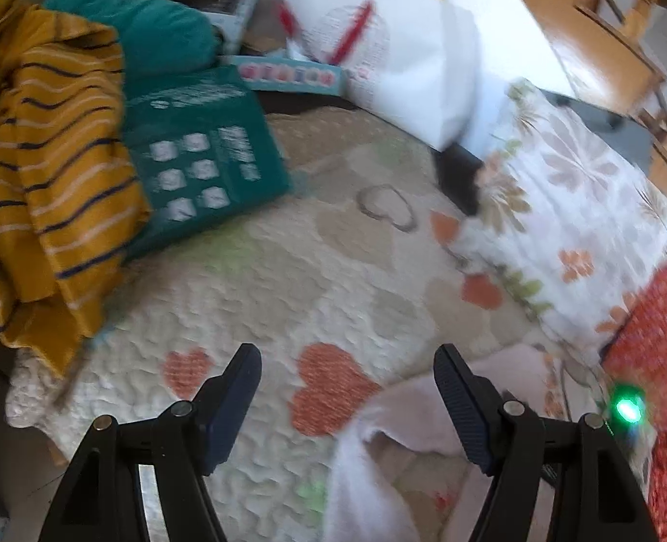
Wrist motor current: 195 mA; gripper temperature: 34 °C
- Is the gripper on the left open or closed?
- Open
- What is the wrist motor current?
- The wrist motor current is 195 mA.
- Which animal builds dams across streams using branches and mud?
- Beavers build dams across streams using branches and mud.
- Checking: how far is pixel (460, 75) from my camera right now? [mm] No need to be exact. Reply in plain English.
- Pixel (460, 75) is at a depth of 463 mm.
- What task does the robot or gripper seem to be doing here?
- Handling or folding clothes
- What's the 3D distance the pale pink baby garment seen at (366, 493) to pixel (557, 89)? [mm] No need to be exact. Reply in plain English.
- Between the pale pink baby garment seen at (366, 493) and pixel (557, 89), the distance is 784 mm.
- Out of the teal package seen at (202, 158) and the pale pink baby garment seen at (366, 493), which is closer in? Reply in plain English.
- Looking at the teal package seen at (202, 158) and the pale pink baby garment seen at (366, 493), what sits nearer the lens is the pale pink baby garment.
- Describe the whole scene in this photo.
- A patterned quilted cover with hearts and leaf shapes is spread out beneath two black grippers, with a pale pink cloth near the right one. A yellow striped cloth and a dark teal package lie on the left, and a white pillow with a flower print is on the right. A white bag and other items sit toward the back.
